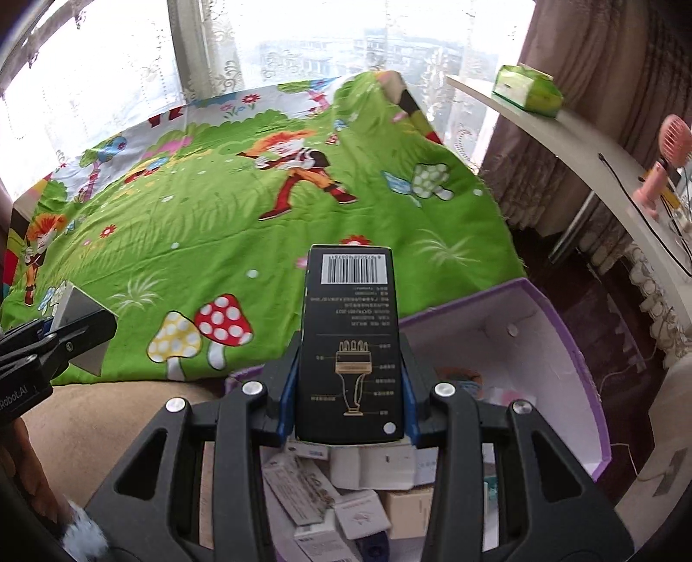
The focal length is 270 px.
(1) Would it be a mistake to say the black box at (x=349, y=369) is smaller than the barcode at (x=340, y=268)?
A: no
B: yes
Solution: B: yes
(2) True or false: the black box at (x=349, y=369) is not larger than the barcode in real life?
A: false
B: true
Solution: A: false
